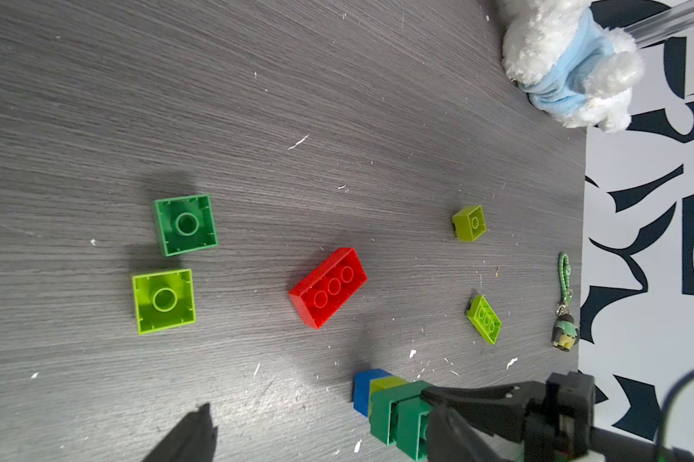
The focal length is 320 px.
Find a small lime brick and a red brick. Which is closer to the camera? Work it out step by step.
Small lime brick: at (470, 222), depth ≈ 37.1 cm
Red brick: at (328, 288), depth ≈ 25.6 cm
Compare the depths: 25.6 < 37.1
Closer: red brick
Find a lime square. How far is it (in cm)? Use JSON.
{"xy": [164, 300], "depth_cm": 19.3}
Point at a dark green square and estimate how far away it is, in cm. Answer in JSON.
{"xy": [186, 225], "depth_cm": 20.1}
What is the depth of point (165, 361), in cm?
20.9
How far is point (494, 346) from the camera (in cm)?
44.6
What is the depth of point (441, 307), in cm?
37.5
